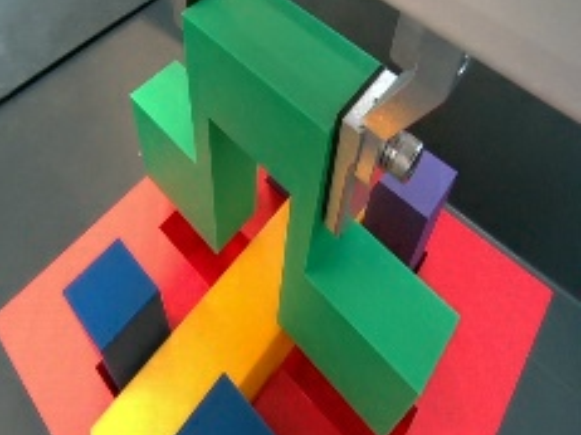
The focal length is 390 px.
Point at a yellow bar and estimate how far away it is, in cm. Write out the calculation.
Pixel: (235, 333)
Endpoints: (173, 333), (256, 395)
Size in pixels = √((256 - 173)² + (395 - 333)²) = 104 px
Actual size ≈ 4.6 cm
Depth = focal length × actual size / size in pixels = 390 × 4.6 / 104 = 17.2 cm
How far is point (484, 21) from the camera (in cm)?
6.5
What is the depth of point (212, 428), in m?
0.138
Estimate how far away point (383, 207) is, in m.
0.198
